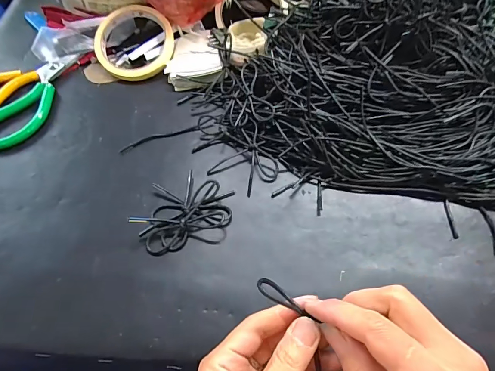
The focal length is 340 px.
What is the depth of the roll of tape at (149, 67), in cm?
40.3
